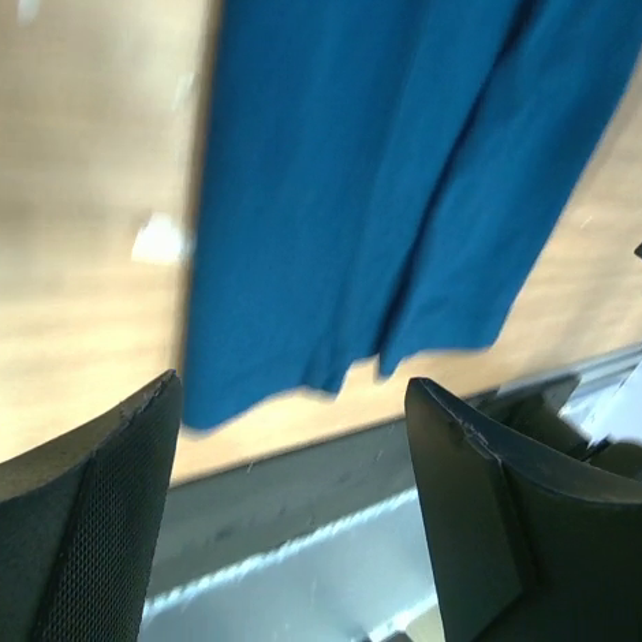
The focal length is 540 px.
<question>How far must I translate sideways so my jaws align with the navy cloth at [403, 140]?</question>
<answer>4.4 centimeters right.</answer>
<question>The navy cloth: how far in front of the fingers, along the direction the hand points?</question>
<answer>Roughly 11.9 centimeters.</answer>
